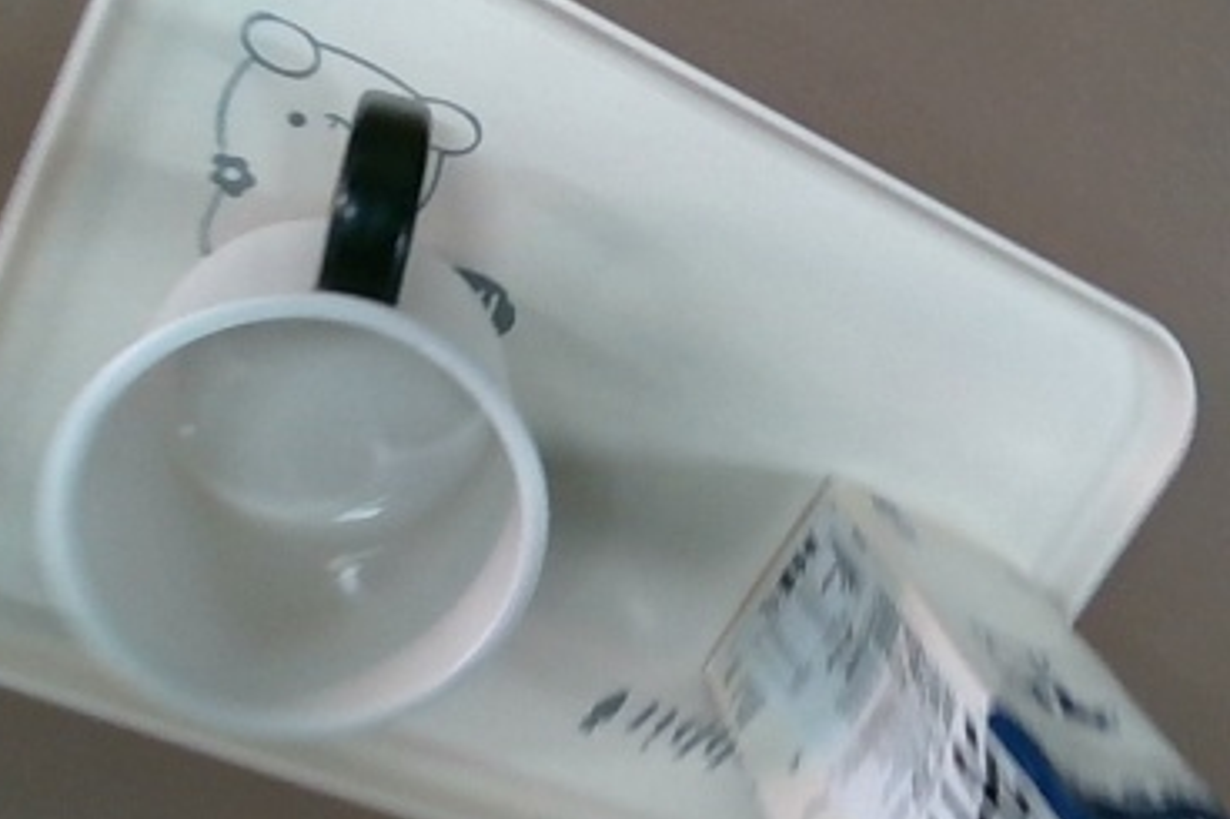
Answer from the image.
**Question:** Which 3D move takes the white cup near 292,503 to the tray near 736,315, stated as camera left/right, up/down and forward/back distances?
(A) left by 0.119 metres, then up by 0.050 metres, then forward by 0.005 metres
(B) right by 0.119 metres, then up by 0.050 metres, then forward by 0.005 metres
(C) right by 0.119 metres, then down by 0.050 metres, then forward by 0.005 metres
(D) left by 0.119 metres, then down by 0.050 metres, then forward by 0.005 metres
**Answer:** B

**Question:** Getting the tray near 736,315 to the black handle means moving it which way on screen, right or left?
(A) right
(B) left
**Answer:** B

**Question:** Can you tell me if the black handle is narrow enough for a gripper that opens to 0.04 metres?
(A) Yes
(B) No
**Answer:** A

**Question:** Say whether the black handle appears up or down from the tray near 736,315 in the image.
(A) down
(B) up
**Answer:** B

